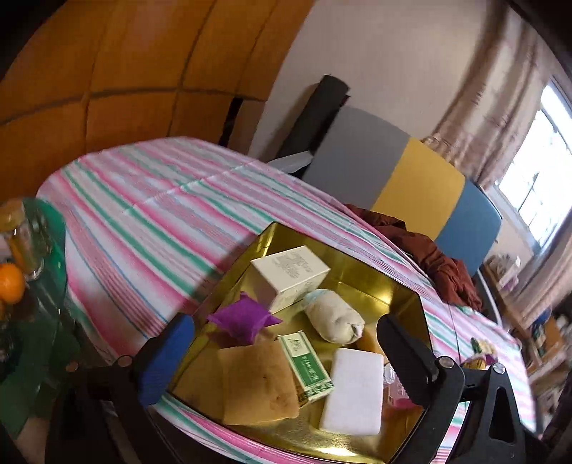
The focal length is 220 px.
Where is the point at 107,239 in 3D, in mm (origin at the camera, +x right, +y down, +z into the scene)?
(-248, -15, 234)

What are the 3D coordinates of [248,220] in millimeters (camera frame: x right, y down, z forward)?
(-65, -55, 395)

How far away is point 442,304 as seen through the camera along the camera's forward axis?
433mm

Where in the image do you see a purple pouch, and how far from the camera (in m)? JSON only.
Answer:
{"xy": [241, 319], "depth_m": 0.201}

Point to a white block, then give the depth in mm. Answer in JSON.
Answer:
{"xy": [352, 391], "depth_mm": 176}

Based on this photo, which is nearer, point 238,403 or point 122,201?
point 238,403

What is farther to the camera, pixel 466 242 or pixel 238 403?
pixel 466 242

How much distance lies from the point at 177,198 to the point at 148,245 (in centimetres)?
13.8

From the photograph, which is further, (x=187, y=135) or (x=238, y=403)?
(x=187, y=135)

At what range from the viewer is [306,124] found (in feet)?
3.446

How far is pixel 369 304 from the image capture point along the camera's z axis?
0.334 m

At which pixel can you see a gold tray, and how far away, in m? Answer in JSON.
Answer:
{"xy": [365, 282], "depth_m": 0.341}

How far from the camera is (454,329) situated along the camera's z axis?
0.375m

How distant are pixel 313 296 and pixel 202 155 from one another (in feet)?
1.702

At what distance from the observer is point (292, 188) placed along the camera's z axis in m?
0.578

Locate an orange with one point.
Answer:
[11, 282]

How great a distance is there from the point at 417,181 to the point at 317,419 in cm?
106.8

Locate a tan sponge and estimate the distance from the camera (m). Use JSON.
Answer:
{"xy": [256, 384], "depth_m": 0.145}

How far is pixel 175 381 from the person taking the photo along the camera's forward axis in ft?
0.525

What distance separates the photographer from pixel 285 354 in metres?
0.184

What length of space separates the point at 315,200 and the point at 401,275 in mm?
290

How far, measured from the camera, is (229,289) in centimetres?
24.5

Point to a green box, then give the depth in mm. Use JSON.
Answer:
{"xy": [304, 368], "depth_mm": 178}
